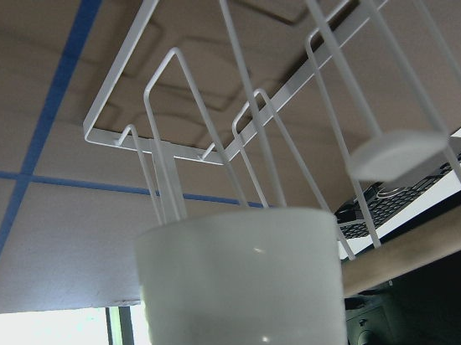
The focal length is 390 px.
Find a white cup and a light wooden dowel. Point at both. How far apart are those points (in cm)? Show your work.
White cup: at (241, 289), depth ≈ 10.9 cm
Light wooden dowel: at (458, 229), depth ≈ 13.1 cm
Gap in the image plane ≈ 7.6 cm
Depth gap = 13.1 - 10.9 = 2.2 cm
Straight-line distance = sqrt(gap in the image plane^2 + depth gap^2) = sqrt(7.6^2 + 2.2^2) = 7.9 cm
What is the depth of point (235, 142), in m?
0.348
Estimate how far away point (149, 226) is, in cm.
46.9
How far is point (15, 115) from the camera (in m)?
0.268
